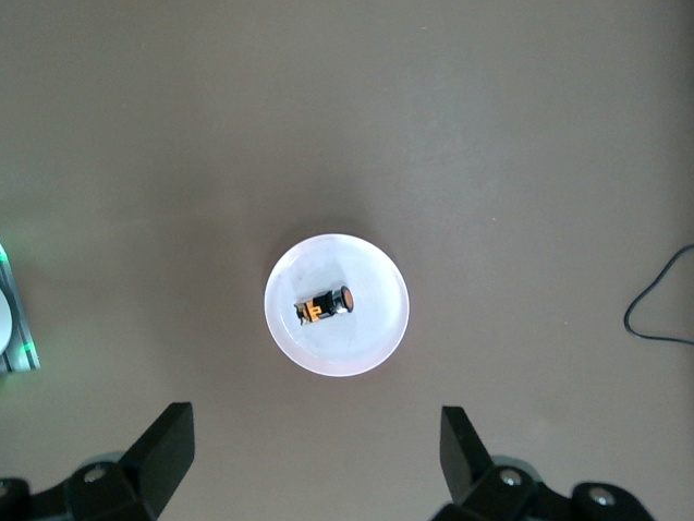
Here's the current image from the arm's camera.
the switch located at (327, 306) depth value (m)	0.513
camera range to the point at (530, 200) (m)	0.506
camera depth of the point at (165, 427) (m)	0.128
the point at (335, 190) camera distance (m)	0.531
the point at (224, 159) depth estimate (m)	0.541
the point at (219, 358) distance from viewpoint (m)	0.581
